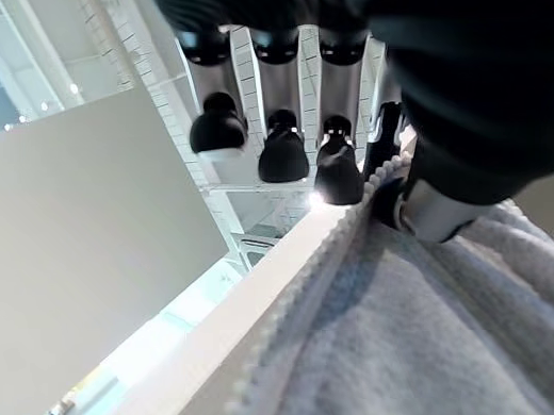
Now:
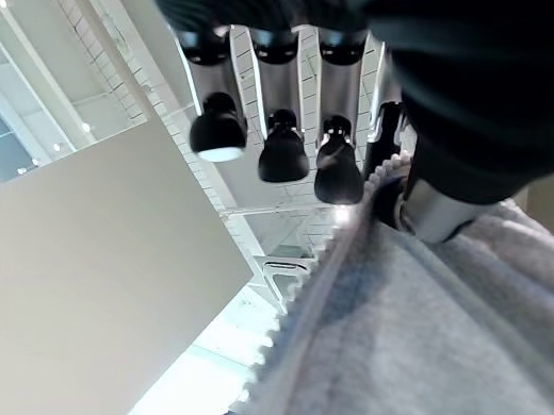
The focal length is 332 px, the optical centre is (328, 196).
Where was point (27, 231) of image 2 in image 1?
[5, 184]
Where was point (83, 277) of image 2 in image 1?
[58, 233]
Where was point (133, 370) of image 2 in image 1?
[101, 326]
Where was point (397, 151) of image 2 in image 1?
on the gripper
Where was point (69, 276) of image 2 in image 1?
[45, 231]
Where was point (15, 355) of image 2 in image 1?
out of view
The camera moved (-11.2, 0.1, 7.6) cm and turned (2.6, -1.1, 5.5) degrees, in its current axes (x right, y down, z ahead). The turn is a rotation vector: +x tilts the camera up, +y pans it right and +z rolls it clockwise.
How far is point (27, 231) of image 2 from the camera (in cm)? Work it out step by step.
Same point in image 1: (5, 184)
Lens distortion: small
Corrected for the turn = (5, 184) rotated by (-2.6, 1.1, -5.5) degrees = (18, 229)
Disparity in x = 18 − 27 = -9 px, too small to triangulate
Depth by eye ≈ 142.9 cm
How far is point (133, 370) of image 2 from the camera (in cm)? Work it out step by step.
Same point in image 1: (101, 326)
Lens distortion: small
Corrected for the turn = (101, 326) rotated by (-2.6, 1.1, -5.5) degrees = (120, 363)
Disparity in x = 120 − 133 = -13 px
Pixels from centre = 120 − 328 = -208 px
Depth = (focal length × move right − pixels from centre × move ahead) ÷ disparity = (332 × (-11.2) − (-208) × 7.6) ÷ (-13) = (-3718.4 − (-1580.8)) ÷ (-13) = -2137.6 ÷ (-13) = 164.4 cm
